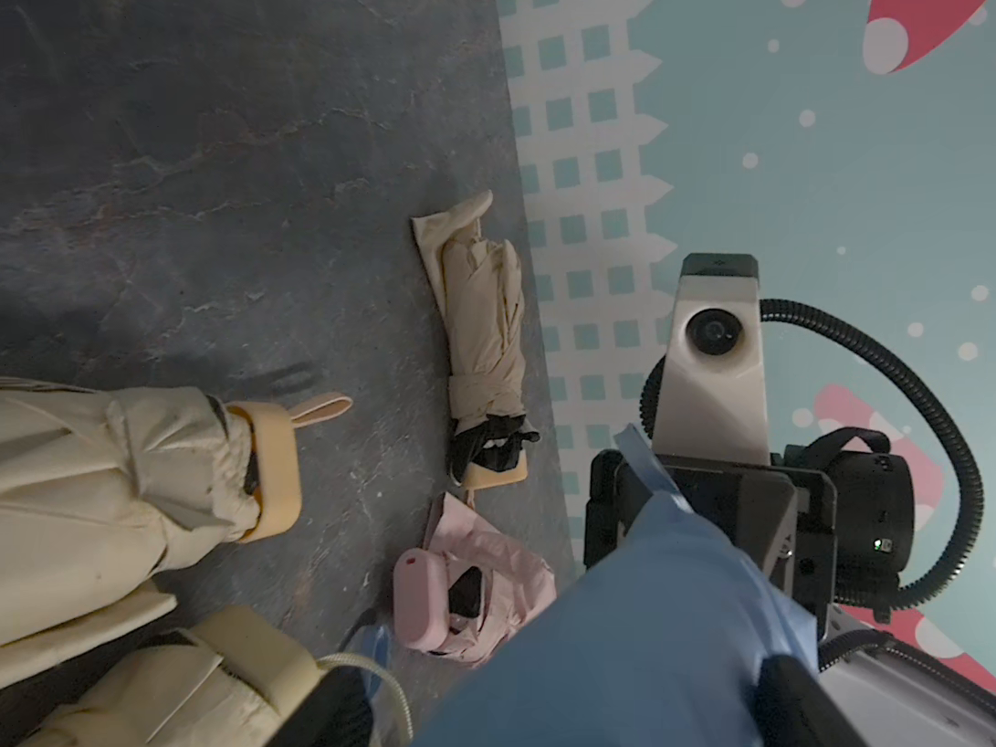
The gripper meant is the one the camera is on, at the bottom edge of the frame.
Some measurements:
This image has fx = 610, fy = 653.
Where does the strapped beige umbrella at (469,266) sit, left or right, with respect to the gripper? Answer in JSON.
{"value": "left"}
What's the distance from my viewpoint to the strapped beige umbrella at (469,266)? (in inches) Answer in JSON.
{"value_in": 18.0}
